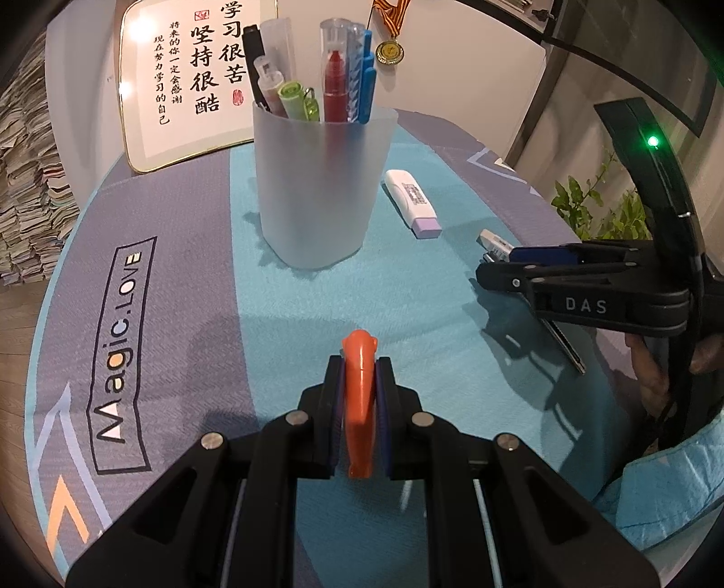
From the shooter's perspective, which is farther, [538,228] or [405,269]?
[538,228]

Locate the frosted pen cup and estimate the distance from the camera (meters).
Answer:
(319, 185), 0.122 meters

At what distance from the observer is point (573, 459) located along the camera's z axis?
0.377 feet

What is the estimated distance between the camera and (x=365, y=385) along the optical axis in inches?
4.40

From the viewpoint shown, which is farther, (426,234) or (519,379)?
(426,234)

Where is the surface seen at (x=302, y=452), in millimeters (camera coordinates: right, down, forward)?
(-17, 44, 68)

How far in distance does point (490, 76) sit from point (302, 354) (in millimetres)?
805

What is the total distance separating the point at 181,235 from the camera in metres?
0.168

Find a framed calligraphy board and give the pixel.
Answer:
(190, 76)

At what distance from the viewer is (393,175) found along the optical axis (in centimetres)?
22.7

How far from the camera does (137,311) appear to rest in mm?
126

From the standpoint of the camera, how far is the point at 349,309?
157 mm

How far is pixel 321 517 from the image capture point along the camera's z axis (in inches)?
3.50

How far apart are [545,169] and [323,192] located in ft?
3.024

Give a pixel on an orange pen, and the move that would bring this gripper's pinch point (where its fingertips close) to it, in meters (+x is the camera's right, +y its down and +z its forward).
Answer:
(359, 398), offset (-0.001, 0.008, -0.022)

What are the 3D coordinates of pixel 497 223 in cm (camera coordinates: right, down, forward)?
(13.4, -7.2, 25.0)

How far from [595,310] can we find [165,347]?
0.683 feet

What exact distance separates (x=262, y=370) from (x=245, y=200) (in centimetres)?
14.4

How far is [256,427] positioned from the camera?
0.351 feet

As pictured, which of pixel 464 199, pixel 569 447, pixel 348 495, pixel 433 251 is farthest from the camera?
pixel 464 199
